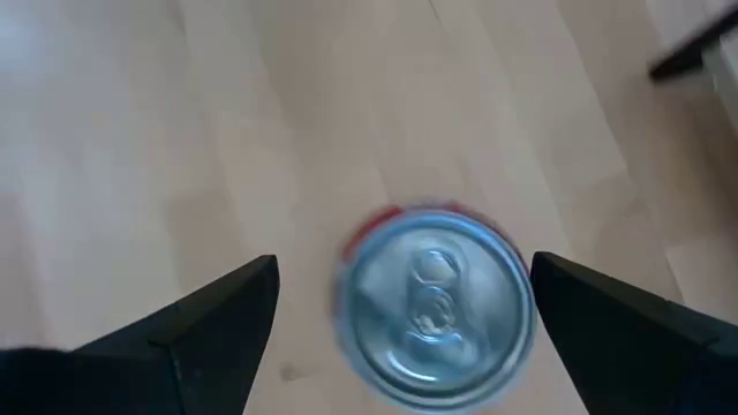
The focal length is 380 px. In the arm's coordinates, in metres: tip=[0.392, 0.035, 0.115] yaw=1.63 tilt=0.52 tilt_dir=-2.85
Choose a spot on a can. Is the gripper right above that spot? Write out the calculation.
Can: pixel (434, 312)
Going straight down, the gripper lands at: (413, 268)
Offset right in the image ≈ 0.012 m
Offset up in the image ≈ -0.025 m
Image right, in the arm's axes = (cos(yaw), sin(yaw)) = (cos(1.63), sin(1.63)) = (-0.059, 0.998)
Image up, in the arm's axes = (-sin(yaw), cos(yaw)) = (-0.998, -0.059)
Move = offset right × image right + offset up × image up = 0.012 × (-0.059, 0.998) + (-0.025) × (-0.998, -0.059) = (0.024, 0.013) m
Target = tip + move = (0.392, 0.035) + (0.024, 0.013) = (0.416, 0.048) m
Distance to move = √(0.024² + 0.013²) = 0.027 m
Lined up (within 0.02 m)? 0.027 ≥ 0.02, so no
